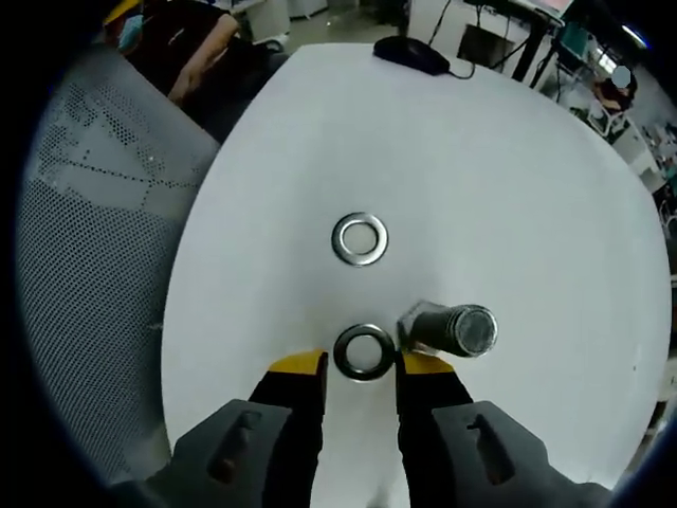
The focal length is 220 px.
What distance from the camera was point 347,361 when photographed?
12.4 cm

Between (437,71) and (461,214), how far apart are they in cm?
21.6

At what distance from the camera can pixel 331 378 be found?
12.2 centimetres

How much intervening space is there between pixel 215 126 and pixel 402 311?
695mm

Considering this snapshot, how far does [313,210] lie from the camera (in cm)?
15.5

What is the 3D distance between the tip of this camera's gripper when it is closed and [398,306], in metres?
0.029

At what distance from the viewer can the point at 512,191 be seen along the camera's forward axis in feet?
0.513

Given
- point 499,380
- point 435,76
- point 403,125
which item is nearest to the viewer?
point 499,380

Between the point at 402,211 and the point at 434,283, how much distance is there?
5.4 centimetres

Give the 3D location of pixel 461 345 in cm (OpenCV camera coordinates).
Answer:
(3.6, 3.0, 6.3)

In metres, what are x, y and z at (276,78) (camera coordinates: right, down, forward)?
(-0.101, -0.232, 0.218)

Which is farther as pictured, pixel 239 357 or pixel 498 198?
pixel 498 198

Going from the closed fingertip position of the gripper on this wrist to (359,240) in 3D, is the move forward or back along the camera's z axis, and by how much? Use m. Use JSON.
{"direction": "forward", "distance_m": 0.019}

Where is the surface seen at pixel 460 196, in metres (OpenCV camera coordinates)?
(0.083, -0.044, 0.155)

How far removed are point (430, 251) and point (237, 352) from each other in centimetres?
14.8

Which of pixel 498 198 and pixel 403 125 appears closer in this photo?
pixel 498 198

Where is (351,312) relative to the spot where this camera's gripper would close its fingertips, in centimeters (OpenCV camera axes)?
(-1.2, -1.9, 0.6)

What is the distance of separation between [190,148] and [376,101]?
192 mm

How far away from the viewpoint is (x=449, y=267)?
0.458 feet

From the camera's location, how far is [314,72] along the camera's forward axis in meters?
0.217

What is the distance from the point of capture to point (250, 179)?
0.166 m

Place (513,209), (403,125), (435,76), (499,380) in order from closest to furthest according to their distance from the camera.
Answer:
1. (499,380)
2. (513,209)
3. (403,125)
4. (435,76)

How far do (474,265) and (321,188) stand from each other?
0.403ft

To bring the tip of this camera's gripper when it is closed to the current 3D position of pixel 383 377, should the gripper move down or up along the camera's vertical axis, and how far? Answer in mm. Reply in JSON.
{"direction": "down", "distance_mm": 20}

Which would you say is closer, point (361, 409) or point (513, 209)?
point (361, 409)

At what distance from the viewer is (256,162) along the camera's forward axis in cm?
17.1

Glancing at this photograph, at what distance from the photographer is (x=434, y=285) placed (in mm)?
137
